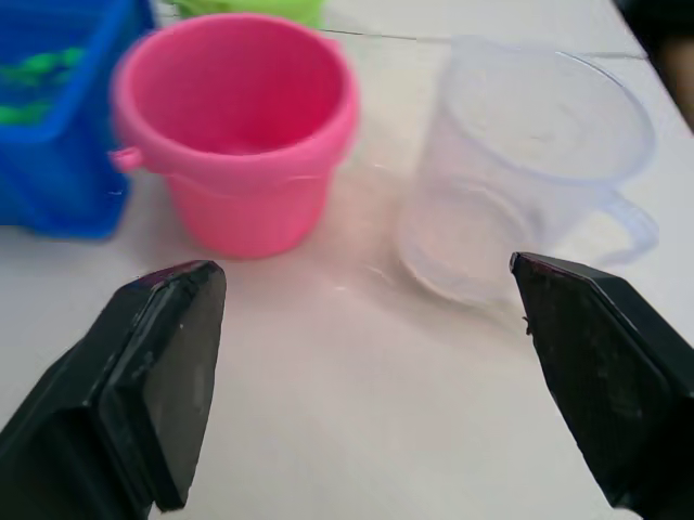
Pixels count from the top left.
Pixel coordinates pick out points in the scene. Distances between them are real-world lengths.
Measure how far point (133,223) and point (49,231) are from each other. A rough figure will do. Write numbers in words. four centimetres
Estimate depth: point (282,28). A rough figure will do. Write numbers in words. twenty-two centimetres
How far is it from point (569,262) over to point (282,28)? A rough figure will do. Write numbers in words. twenty centimetres
